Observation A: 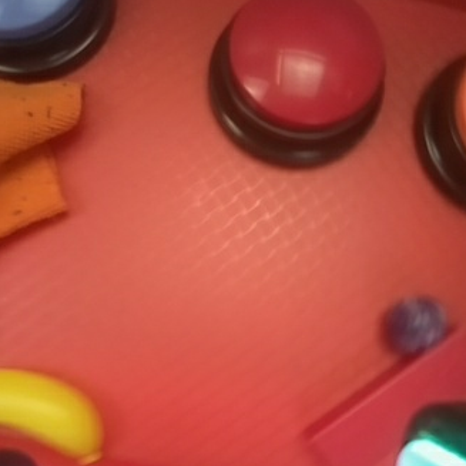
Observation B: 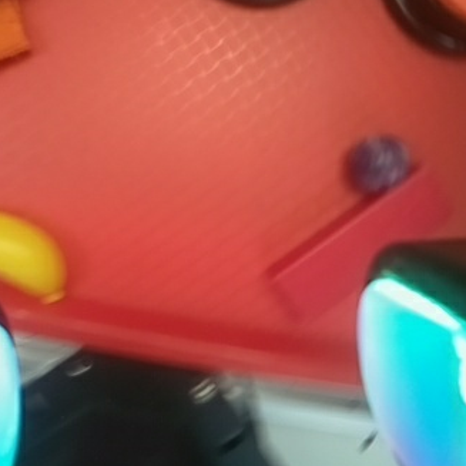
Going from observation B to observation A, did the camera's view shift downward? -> No
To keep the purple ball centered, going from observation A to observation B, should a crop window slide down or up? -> Up
